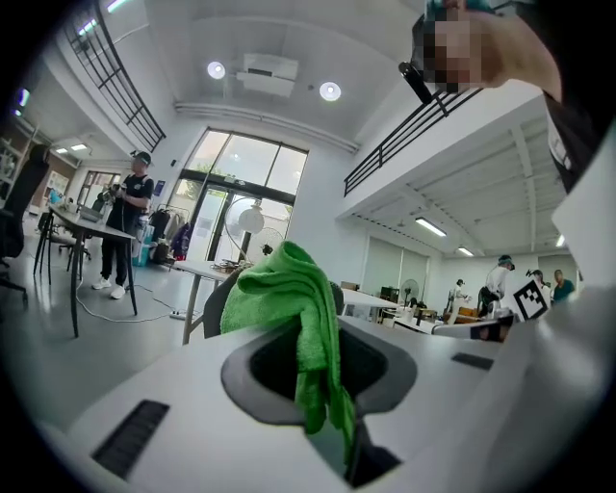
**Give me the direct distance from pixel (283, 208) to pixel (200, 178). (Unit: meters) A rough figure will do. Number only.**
2.59

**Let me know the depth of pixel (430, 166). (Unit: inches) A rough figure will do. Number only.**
57

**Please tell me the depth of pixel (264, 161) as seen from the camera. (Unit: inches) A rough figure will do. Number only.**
157

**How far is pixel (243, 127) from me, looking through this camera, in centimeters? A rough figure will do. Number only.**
362

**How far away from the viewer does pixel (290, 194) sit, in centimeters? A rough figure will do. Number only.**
404

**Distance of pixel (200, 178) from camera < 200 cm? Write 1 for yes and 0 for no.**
0

